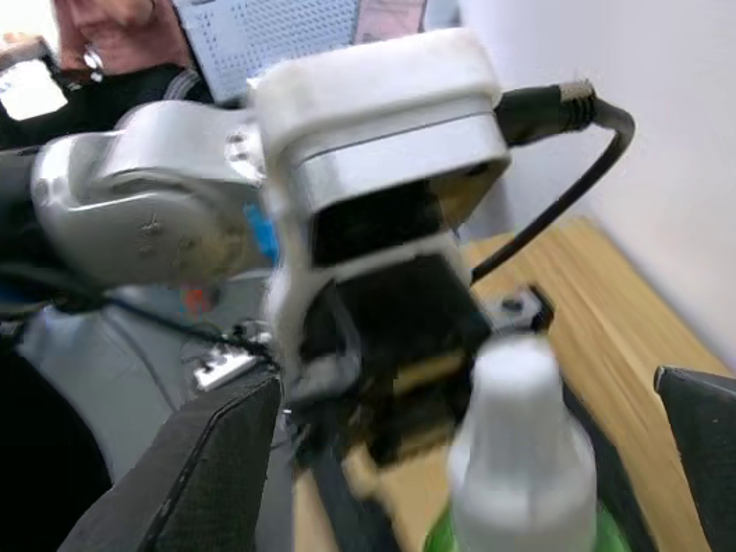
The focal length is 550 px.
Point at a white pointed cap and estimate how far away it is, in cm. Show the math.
Location: (519, 463)
Endpoints: (447, 468), (593, 454)
Apparent size = sqrt((593 - 447)^2 + (468 - 454)^2) = 147 px
Physical size: about 2.6 cm
Depth = focal length * physical size / apparent size = 550 * 2.6 / 147 = 9.7 cm
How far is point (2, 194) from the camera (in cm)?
19.4
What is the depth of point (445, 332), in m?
0.127
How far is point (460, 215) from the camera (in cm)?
13.5
